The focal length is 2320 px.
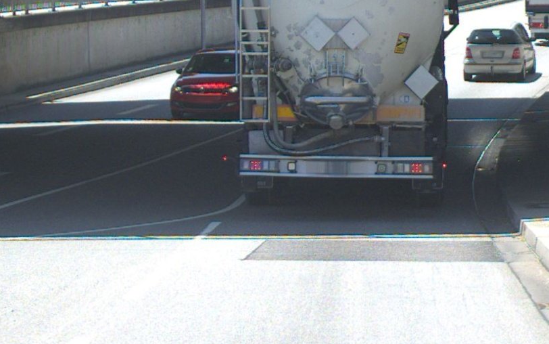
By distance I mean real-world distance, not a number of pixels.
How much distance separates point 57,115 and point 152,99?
4583 mm

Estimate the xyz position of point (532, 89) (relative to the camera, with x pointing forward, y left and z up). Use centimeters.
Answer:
(5776, -646, 205)

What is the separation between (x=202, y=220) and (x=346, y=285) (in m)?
7.90

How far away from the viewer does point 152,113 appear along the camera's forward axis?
51.3 m

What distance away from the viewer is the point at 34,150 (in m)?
41.4

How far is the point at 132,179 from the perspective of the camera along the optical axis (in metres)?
34.8

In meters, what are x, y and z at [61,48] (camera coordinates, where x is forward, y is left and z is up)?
(60.10, 5.49, 3.16)

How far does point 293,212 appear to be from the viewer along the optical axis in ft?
93.4

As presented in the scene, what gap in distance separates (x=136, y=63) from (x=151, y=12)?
6.20 feet

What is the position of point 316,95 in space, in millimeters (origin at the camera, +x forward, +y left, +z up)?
(26806, -481, 877)

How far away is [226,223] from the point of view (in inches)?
1056

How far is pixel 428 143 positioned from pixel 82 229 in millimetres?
4094

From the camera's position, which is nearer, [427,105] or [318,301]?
[318,301]

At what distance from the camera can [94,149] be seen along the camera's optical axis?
4145cm

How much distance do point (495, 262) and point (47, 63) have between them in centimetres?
3837

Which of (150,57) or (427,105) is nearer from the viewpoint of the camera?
(427,105)

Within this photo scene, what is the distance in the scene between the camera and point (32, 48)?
57.7 m

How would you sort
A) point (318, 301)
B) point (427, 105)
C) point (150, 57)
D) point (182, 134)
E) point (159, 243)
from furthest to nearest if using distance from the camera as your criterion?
point (150, 57), point (182, 134), point (427, 105), point (159, 243), point (318, 301)

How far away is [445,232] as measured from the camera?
25376 mm

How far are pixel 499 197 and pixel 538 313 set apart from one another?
549 inches

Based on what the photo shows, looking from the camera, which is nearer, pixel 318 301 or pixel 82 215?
pixel 318 301

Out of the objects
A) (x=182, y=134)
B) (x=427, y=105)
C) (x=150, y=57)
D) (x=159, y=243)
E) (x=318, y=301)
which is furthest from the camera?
(x=150, y=57)

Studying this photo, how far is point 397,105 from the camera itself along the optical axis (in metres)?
26.8
